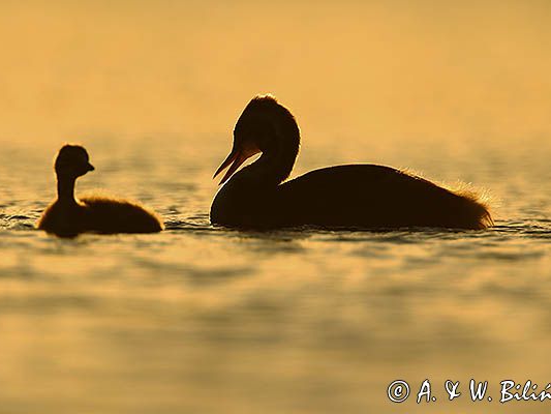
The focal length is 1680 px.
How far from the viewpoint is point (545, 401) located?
24.9 ft

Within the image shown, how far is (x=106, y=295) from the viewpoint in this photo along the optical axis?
32.6 feet

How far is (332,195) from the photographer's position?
1315cm

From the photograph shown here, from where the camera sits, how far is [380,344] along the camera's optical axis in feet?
27.9

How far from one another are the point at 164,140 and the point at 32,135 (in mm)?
2710

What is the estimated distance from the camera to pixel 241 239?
1273cm

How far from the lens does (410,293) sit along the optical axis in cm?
1008

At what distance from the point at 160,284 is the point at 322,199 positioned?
3035mm

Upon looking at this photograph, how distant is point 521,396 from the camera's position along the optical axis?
7.65m

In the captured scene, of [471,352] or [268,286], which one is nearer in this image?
[471,352]

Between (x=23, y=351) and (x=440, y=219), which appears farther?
(x=440, y=219)

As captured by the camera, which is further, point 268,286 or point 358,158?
point 358,158

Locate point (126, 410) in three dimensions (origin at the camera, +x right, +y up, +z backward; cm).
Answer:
(-64, -87, -720)

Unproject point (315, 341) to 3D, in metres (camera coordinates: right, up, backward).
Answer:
(0.21, -0.68, -8.58)

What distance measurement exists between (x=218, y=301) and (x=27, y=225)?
4.32m

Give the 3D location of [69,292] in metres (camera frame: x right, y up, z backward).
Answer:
(-1.22, -0.51, -10.01)

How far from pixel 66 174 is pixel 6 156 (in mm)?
12049

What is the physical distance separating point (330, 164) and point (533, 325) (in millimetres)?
16347

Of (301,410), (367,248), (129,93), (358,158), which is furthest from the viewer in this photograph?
(129,93)

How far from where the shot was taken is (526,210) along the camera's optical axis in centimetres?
1637

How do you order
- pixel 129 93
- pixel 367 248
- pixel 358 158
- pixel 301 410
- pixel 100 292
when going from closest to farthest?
pixel 301 410 → pixel 100 292 → pixel 367 248 → pixel 358 158 → pixel 129 93

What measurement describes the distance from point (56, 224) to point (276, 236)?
5.54 ft

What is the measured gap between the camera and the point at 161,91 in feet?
155
